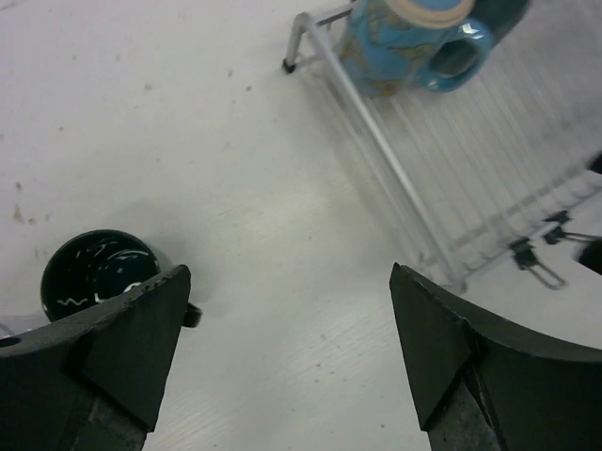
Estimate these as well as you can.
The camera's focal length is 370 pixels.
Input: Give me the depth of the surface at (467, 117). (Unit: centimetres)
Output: 45.0 centimetres or so.
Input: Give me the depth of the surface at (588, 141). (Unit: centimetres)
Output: 47.2 centimetres or so.
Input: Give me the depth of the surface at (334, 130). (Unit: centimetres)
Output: 42.2 centimetres or so.
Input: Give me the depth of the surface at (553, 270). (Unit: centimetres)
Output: 44.1 centimetres or so.
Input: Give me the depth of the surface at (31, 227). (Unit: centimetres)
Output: 35.9 centimetres or so.
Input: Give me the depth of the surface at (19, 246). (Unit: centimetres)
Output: 35.5 centimetres or so.
